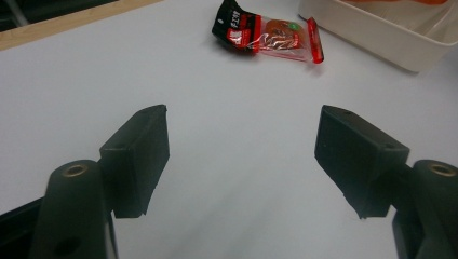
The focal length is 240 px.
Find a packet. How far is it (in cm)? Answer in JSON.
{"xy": [252, 32], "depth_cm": 32.7}
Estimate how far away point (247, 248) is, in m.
0.17
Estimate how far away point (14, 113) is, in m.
0.22
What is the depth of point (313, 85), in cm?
29.6
